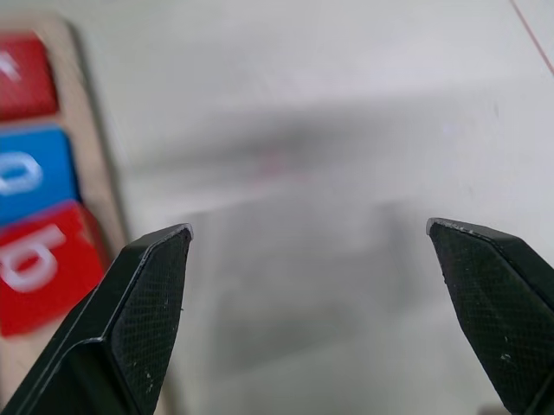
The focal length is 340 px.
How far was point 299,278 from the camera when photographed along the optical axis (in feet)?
0.442

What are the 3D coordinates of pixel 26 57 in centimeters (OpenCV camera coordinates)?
(-9.5, -5.8, 13.0)

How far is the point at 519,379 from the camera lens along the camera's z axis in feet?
0.211

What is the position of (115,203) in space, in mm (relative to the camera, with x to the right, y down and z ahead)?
(-59, -1, 127)

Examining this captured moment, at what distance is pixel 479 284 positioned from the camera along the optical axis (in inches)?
3.06

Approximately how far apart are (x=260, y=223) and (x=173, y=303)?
0.061 metres

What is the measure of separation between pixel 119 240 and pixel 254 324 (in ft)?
0.187

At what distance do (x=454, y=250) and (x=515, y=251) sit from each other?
18mm

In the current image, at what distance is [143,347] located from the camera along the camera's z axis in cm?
6.6

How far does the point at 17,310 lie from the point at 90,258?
0.079ft

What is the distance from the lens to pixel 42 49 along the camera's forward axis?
5.23 inches

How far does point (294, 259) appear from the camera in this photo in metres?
0.137

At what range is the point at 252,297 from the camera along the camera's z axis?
0.420ft

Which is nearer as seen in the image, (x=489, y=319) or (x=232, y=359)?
(x=489, y=319)

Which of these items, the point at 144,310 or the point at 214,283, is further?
the point at 214,283

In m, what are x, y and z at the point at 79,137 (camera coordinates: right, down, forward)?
(-0.073, -0.027, 0.129)

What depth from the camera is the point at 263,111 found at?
0.159 meters

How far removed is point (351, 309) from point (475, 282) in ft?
0.202

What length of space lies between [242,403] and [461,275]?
8.0cm

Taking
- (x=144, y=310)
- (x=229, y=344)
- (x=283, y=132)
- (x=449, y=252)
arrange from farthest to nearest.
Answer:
(x=283, y=132), (x=229, y=344), (x=449, y=252), (x=144, y=310)

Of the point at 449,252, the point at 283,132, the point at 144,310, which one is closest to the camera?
the point at 144,310

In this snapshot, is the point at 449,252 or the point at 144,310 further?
the point at 449,252

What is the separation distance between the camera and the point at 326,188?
0.152 meters
